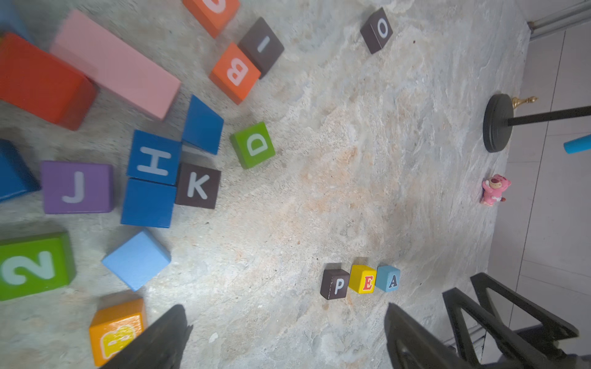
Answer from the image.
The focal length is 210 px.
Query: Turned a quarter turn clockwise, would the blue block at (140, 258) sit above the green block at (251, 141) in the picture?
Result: yes
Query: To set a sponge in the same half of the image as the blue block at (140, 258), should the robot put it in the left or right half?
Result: left
